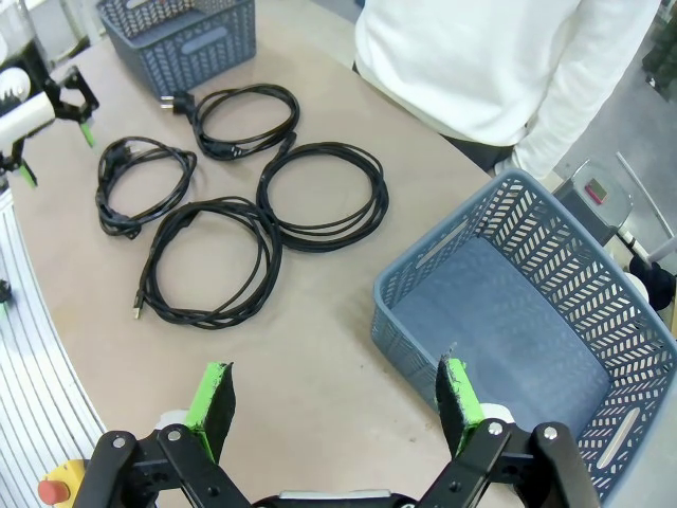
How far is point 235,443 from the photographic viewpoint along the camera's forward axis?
0.359m

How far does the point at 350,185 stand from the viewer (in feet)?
1.635

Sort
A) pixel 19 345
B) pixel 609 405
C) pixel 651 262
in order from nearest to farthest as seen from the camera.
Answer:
pixel 609 405 → pixel 19 345 → pixel 651 262

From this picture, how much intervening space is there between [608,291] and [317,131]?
438mm

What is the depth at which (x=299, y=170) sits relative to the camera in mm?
505

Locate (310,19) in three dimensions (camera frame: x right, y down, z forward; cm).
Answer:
(-18.3, -162.2, 219.9)

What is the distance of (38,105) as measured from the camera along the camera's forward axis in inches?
8.90

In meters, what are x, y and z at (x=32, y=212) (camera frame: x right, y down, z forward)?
(-0.481, -0.079, 0.461)

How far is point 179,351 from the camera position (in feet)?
1.299

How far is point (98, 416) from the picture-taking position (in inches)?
14.01

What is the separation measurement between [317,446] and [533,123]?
54.9 centimetres

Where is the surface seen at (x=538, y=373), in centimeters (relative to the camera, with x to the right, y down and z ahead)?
(23.8, 13.1, 39.8)

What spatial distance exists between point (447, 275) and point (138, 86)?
61.3cm

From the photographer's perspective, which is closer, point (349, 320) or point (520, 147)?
point (349, 320)

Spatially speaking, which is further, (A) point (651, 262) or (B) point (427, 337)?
(A) point (651, 262)

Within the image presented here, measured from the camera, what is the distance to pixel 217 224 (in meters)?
0.465

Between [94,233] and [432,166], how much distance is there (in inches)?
18.98

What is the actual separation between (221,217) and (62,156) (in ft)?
1.111

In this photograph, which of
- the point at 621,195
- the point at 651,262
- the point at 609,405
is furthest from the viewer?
the point at 651,262

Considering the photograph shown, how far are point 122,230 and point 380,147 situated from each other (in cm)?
37.3

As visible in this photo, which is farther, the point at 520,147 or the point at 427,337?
the point at 520,147

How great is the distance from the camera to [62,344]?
387 millimetres

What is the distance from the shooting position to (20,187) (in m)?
0.480
